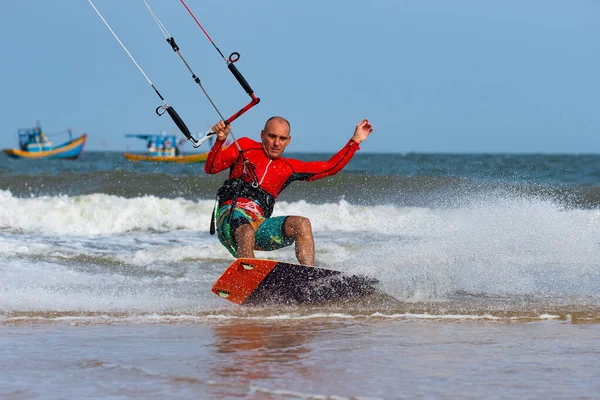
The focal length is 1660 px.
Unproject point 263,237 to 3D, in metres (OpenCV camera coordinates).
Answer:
(-0.30, 0.30, 13.52)

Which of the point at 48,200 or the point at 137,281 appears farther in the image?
the point at 48,200

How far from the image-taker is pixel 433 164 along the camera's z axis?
79.0 m

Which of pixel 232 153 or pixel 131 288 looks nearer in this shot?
pixel 232 153

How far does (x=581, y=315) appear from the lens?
12797mm

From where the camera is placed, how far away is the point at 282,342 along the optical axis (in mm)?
10719

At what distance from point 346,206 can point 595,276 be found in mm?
14248

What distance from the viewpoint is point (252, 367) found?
9.25 metres

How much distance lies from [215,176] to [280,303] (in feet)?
110

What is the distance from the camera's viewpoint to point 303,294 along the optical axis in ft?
44.4

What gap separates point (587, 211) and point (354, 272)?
579 inches

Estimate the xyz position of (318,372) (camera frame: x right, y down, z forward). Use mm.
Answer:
(100, 933, 9000)

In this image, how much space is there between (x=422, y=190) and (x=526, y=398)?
33.1m

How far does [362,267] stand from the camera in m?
16.9

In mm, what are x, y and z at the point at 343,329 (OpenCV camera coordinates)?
(305, 907, 11656)

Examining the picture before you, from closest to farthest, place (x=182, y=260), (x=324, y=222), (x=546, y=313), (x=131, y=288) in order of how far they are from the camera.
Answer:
(x=546, y=313) → (x=131, y=288) → (x=182, y=260) → (x=324, y=222)

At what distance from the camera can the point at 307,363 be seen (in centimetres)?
944

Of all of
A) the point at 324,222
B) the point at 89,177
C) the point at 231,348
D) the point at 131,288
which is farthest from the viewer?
the point at 89,177

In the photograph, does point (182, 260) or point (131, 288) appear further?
point (182, 260)

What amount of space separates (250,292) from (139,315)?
926 mm

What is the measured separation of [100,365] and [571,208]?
2630 cm

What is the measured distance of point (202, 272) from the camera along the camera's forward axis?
1952 cm

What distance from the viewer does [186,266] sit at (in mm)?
20625
